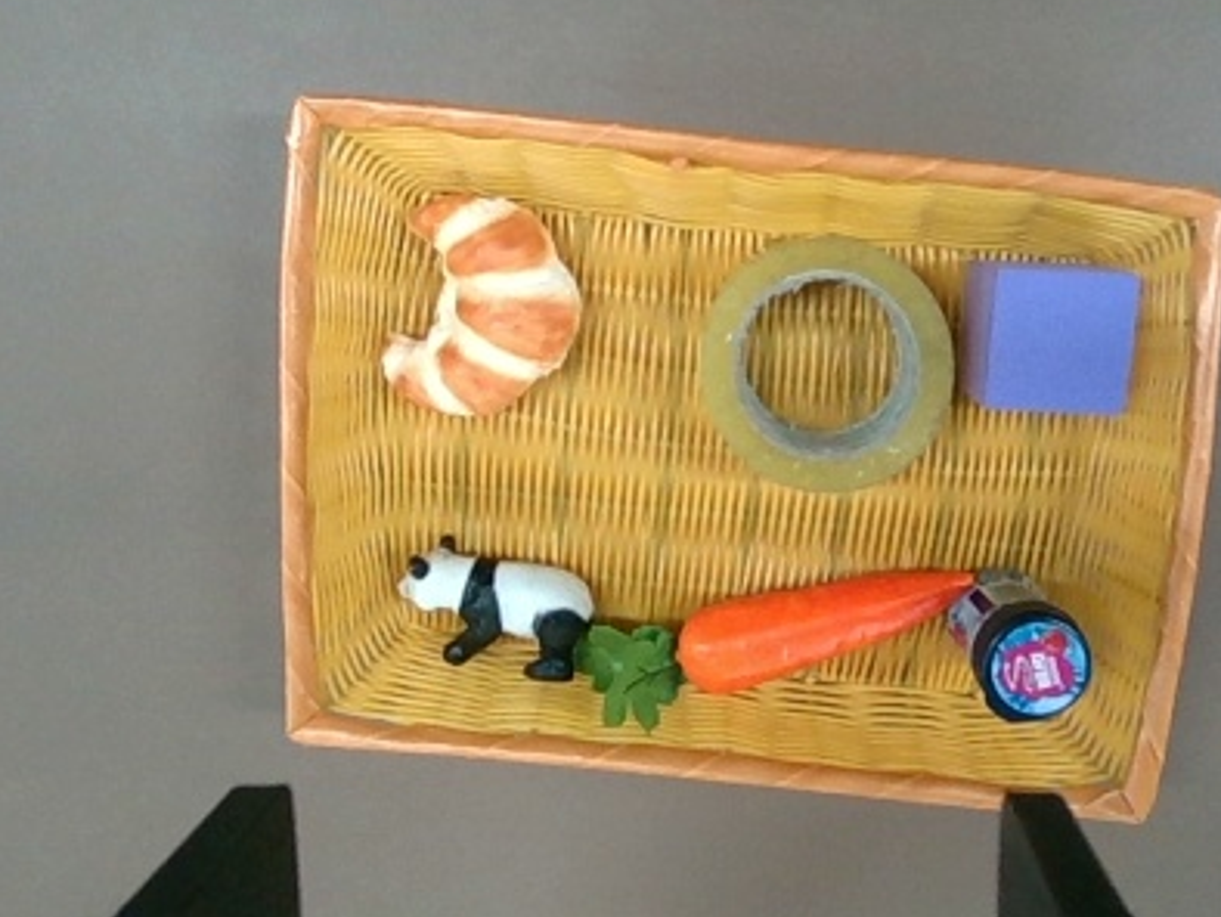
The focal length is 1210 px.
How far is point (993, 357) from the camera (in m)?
0.508
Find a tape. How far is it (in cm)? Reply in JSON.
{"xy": [841, 460], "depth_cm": 52.8}
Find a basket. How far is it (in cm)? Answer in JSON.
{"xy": [605, 475], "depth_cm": 57.9}
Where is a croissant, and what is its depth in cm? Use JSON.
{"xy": [509, 305], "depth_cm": 51.6}
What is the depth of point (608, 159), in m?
0.508
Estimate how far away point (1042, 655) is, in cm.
50.6
